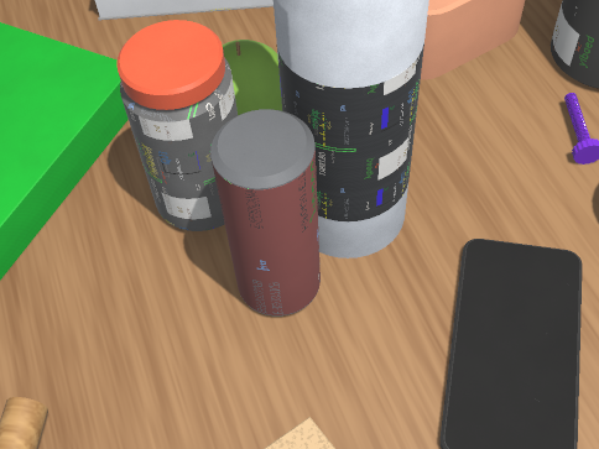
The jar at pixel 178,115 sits 17.5 inches from the camera.
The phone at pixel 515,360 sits 18.2 inches from the camera.
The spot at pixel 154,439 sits 17.7 inches from the camera.
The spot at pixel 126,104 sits 17.9 inches from the camera.
